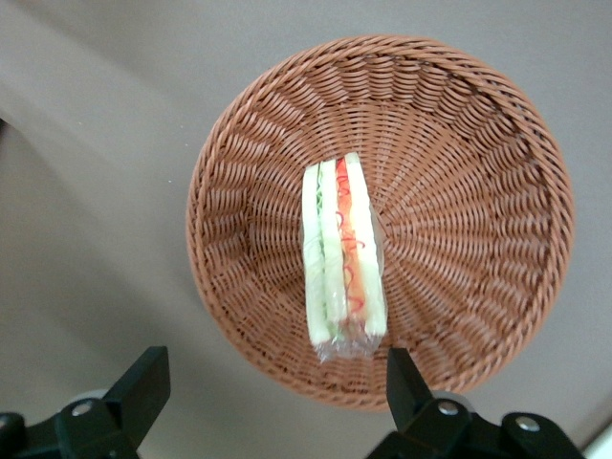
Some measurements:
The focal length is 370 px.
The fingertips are 0.188 m off the work surface.
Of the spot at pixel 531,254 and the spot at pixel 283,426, the spot at pixel 531,254 is higher.
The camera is 0.338 m above the work surface.
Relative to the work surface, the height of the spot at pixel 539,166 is 0.055 m.
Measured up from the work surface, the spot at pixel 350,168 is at 0.046 m.
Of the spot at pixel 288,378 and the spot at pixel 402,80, the spot at pixel 402,80 is lower.
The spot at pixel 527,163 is 0.046 m above the work surface.
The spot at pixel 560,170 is 0.056 m above the work surface.
